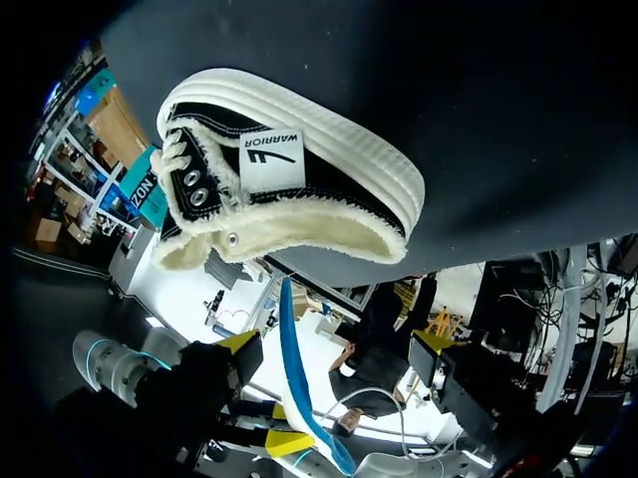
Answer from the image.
How far is pixel x=196, y=127 away from pixel x=305, y=202?
(A) 0.05 m (B) 0.02 m (C) 0.21 m (D) 0.10 m
(D)
How much distance separates the camera from the shoe near x=298, y=189?
(A) 0.10 m (B) 0.06 m
(A)
For this image, is the camera closer to pixel x=160, y=190 or not, when compared with pixel x=196, y=127?
(A) No (B) Yes
(A)
Is pixel x=305, y=202 nearer than 0.053 m to the camera or not?
(A) No (B) Yes
(A)
Is pixel x=384, y=421 nearer the camera than pixel x=396, y=204 is?
(A) No (B) Yes
(A)
